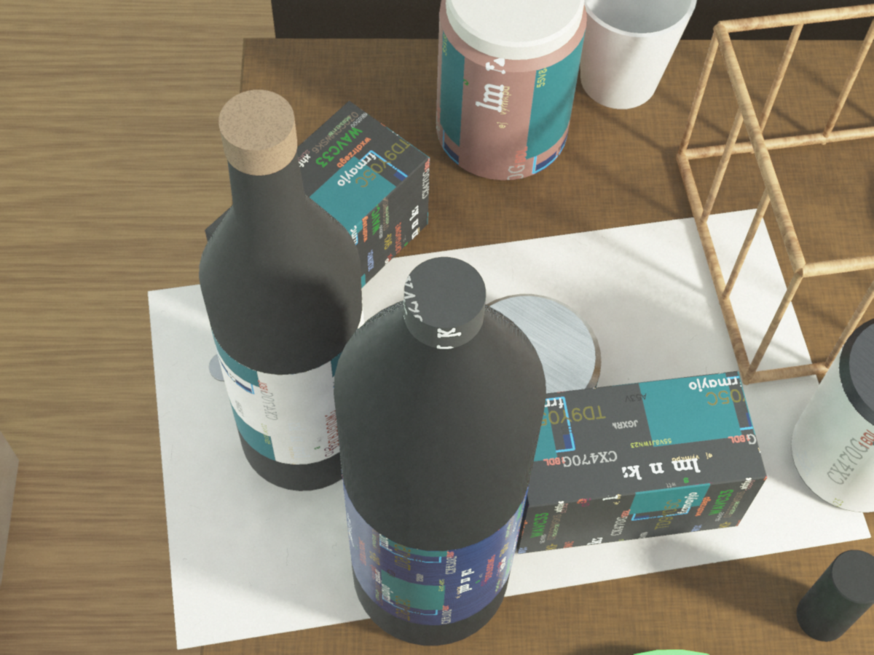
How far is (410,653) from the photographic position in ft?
2.454

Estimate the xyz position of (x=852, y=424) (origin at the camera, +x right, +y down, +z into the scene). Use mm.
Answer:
(217, 51, 716)

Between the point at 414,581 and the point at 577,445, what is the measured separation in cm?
12.7

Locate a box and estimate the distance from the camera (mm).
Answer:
(641, 463), 723 mm

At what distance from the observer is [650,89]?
916mm

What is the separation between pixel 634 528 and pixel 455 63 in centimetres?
29.1

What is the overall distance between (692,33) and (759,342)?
1.784 feet

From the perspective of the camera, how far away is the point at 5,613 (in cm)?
153.6

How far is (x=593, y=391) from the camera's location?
74.2cm

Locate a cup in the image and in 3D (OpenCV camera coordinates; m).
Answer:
[628,56], at (0.121, -0.172, 0.868)

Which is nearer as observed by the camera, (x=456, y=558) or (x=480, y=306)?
(x=480, y=306)

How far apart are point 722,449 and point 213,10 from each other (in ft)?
4.659

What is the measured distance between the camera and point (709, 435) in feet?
2.399

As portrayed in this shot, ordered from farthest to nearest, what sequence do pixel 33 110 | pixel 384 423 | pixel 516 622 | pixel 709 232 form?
pixel 33 110, pixel 709 232, pixel 516 622, pixel 384 423

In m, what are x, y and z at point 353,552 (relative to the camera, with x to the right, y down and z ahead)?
(-0.042, 0.114, 0.694)

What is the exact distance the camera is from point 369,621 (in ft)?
2.479

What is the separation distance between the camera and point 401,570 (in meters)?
0.646

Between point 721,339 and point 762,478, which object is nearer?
point 762,478

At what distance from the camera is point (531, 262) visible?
86.8cm
